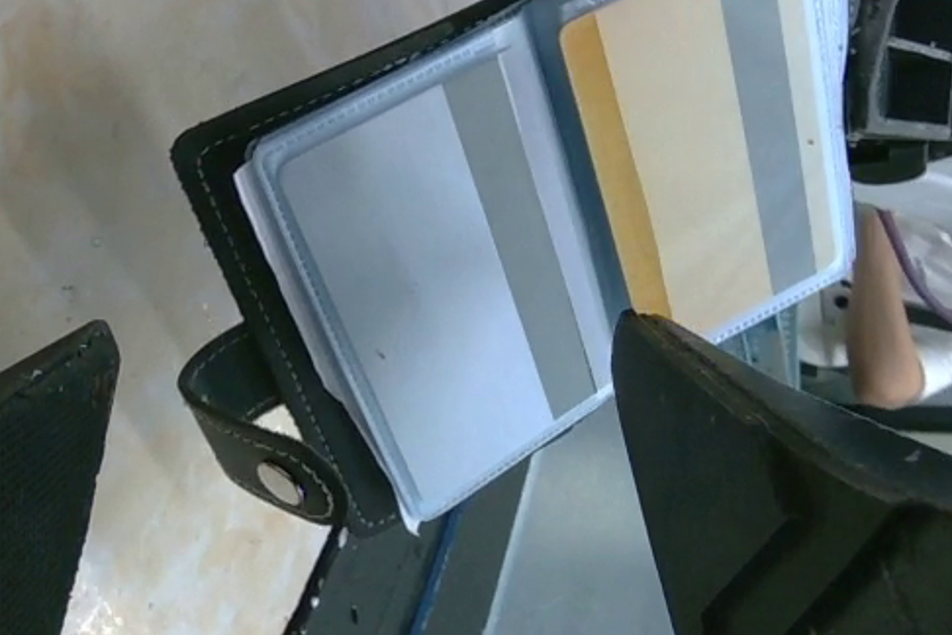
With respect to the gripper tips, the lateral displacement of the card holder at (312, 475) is 1.2 cm left.
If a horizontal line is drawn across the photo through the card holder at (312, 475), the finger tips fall above it.
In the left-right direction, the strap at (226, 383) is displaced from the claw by 2.8 cm left.
